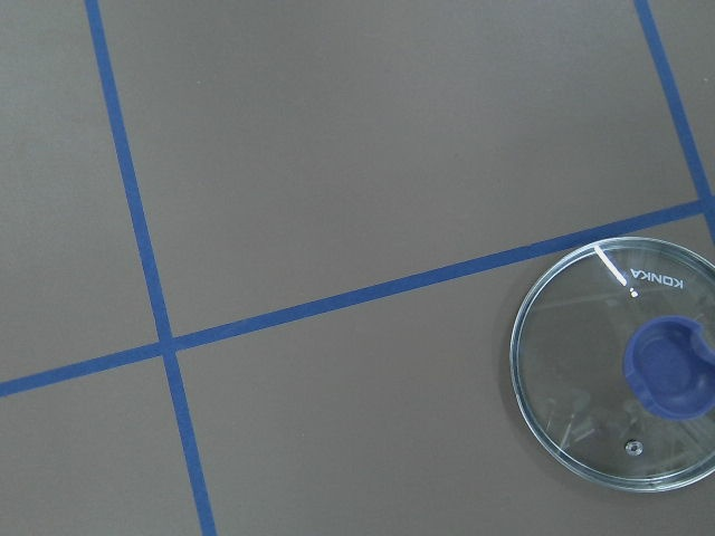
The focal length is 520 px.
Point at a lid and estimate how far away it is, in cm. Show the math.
Position in the image: (615, 334)
Endpoints: (612, 239), (612, 486)
Span in the image = 486 - 239 = 247 px
Physical span ≈ 17.1 cm
Depth = focal length × physical span / span in the image = 520 × 17.1 / 247 = 36.0 cm
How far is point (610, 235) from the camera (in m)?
0.37
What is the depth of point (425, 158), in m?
0.38
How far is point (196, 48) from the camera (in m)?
0.39
